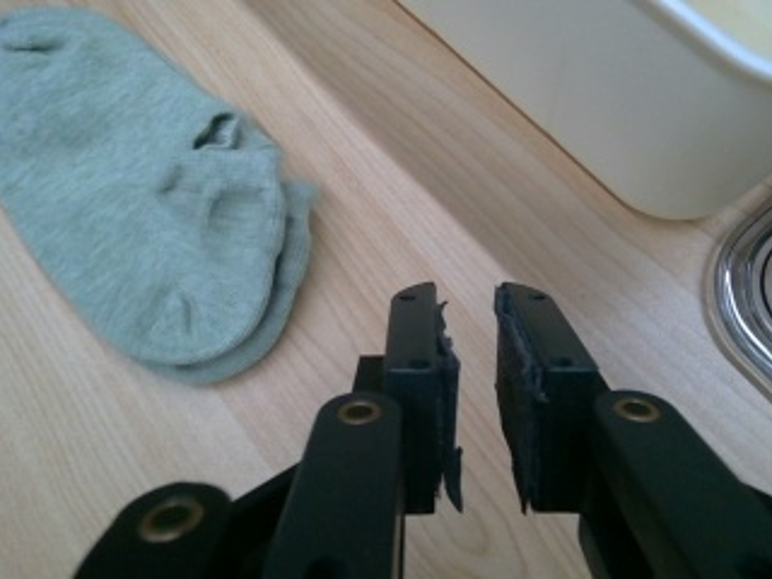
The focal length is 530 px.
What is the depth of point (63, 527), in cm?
15.7
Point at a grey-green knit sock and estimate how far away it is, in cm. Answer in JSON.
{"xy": [129, 165], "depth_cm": 18.8}
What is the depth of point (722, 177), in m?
0.131
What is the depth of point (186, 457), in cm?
16.0
